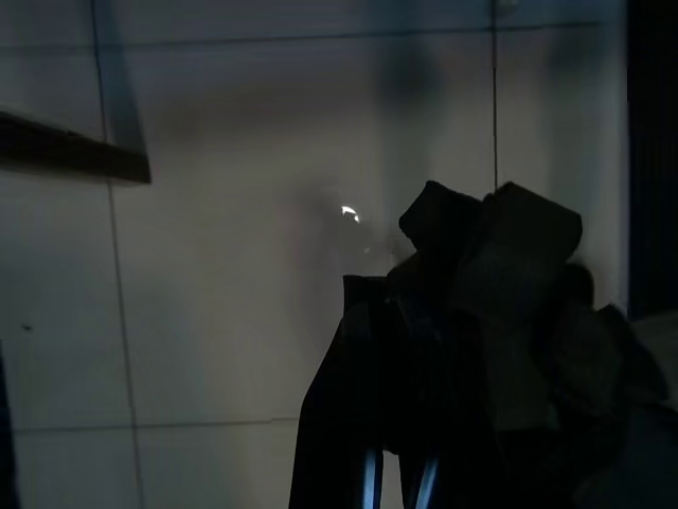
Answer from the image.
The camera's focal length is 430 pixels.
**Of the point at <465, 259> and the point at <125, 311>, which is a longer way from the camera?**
the point at <125, 311>

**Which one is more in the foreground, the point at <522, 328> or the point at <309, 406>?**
the point at <309, 406>

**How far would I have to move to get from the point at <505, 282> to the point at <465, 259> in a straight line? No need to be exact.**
approx. 1 centimeter

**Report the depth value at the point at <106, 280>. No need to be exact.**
approx. 68 centimeters

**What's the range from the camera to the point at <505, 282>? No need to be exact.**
approx. 10 centimeters

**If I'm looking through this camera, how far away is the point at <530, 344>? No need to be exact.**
approx. 10 centimeters

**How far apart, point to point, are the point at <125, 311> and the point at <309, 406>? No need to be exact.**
approx. 70 centimeters

